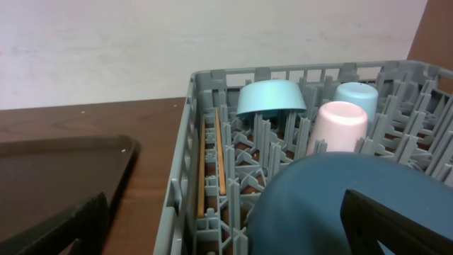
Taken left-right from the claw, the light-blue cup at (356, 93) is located 7.4 in right.
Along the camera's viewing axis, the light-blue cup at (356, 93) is 13.0 in out.
